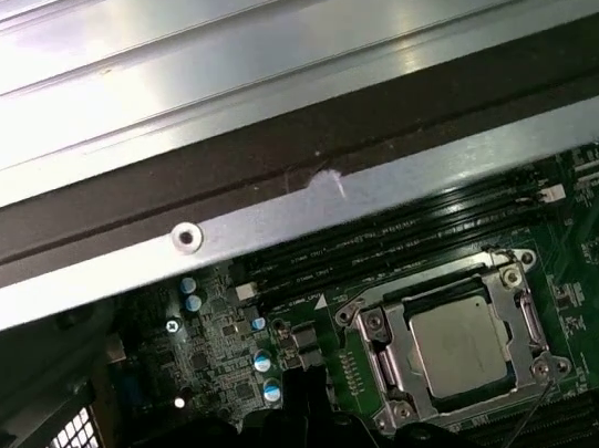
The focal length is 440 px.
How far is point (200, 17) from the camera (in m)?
0.240
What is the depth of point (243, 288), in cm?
19.8
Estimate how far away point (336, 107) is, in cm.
6.6
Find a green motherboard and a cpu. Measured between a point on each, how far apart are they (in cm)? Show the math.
Green motherboard: pixel (231, 374), depth ≈ 21.7 cm
Cpu: pixel (462, 350), depth ≈ 20.7 cm
Gap across the image ≈ 11.1 cm
Depth gap = 21.7 − 20.7 = 1.0 cm
Straight-line distance = √(gap across the image² + depth gap²) = √(11.1² + 1.0²) = 11.1 cm
